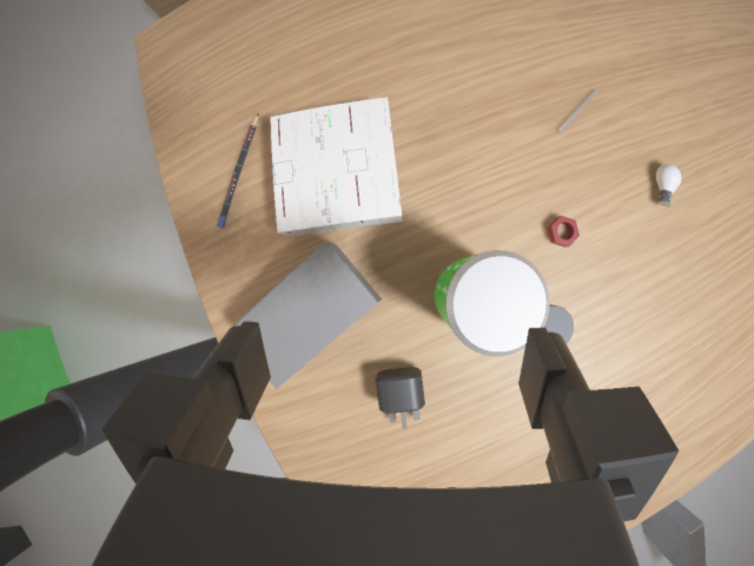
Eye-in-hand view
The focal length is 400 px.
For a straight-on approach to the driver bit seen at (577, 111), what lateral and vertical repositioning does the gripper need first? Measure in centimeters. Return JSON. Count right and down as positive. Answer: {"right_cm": 16.8, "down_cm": -9.2}
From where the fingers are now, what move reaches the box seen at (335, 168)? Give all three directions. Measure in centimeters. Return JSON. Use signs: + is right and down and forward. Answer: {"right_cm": -6.1, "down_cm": -3.7, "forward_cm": 20.7}
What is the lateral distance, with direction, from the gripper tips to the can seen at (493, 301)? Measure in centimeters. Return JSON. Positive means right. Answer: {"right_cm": 5.4}
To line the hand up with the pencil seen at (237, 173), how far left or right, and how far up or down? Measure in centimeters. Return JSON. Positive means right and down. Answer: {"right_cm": -16.6, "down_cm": -3.3}
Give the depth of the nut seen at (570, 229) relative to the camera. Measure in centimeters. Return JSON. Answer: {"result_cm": 35.0}
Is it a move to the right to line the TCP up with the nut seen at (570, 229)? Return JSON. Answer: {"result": true}
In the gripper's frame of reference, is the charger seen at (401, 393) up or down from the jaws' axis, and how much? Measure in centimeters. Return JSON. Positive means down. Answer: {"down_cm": 13.5}
